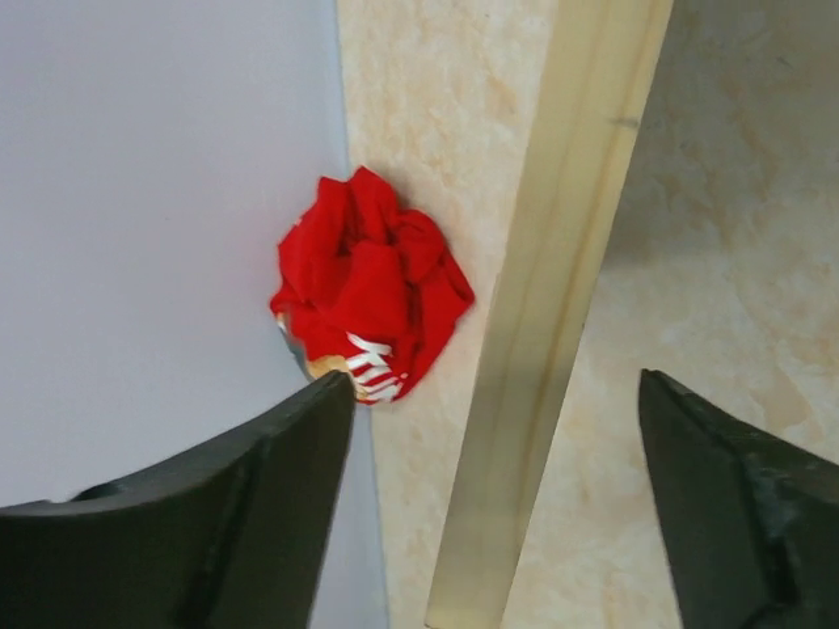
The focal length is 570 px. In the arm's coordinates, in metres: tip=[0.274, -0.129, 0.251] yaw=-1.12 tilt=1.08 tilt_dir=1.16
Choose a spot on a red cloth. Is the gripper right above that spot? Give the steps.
Red cloth: pixel (375, 295)
Where the gripper would land: (836, 314)
Offset right in the picture: about -0.334 m
Offset up in the picture: about -0.011 m (measured parallel to the ground, though from here the point appears above the landing spot)
Picture right, in the arm's axes = (cos(yaw), sin(yaw)) = (cos(-1.12), sin(-1.12)) = (0.436, -0.900)
Picture up, in the arm's axes = (-sin(yaw), cos(yaw)) = (0.900, 0.436)
Move = offset right * picture right + offset up * picture up = -0.334 * (0.436, -0.900) + (-0.011) * (0.900, 0.436) = (-0.156, 0.296) m
New position = tip + move = (0.274, -0.129) + (-0.156, 0.296) = (0.118, 0.167) m
Length of the move = sqrt((-0.156)^2 + 0.296^2) = 0.335 m
Lined up (within 0.02 m)? 0.335 >= 0.02, so no
